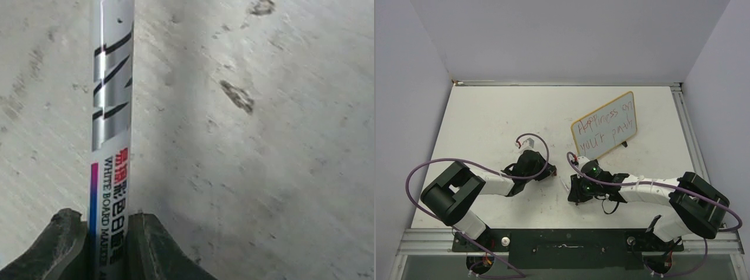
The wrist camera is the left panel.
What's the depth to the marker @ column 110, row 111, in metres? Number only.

0.116

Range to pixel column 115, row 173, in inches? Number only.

4.7

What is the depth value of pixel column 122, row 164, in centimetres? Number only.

12.1

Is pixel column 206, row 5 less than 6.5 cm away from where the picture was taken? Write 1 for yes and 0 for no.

0

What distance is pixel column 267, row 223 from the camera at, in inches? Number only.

5.7

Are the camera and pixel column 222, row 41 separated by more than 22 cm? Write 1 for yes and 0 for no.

0

